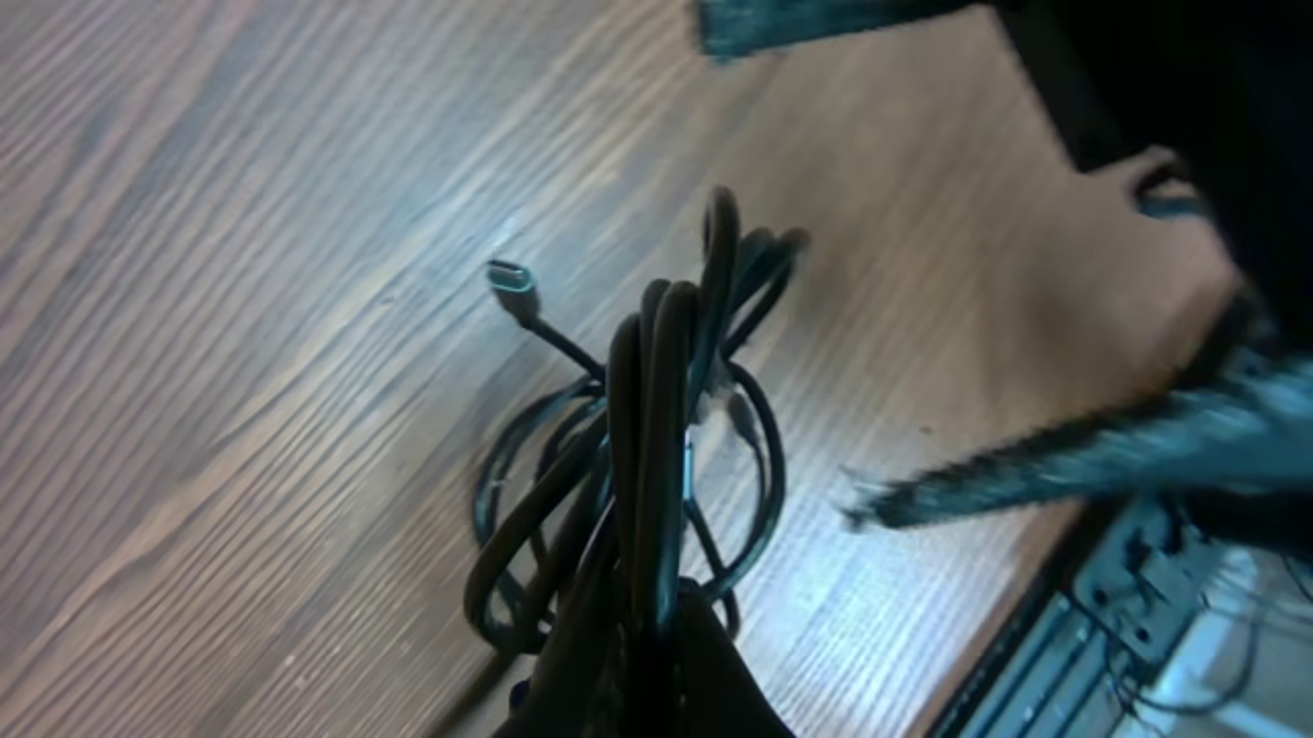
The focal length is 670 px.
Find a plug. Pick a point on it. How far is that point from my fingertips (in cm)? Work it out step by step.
Where the fingertips would meet: pixel (652, 605), depth ≈ 9.5 cm
Plug: pixel (507, 275), depth ≈ 30.6 cm
Forward = object depth − fingertip depth = 30.6 − 9.5 = 21.1 cm
Right of the fingertips ≈ -6.8 cm
Down from the fingertips ≈ -7.7 cm
Distance = √(forward² + right² + down²) = √(21.1² + (-6.8)² + (-7.7)²) = 23.5 cm
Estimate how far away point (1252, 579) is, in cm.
36.6
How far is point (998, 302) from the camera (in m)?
0.360
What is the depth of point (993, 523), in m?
0.361
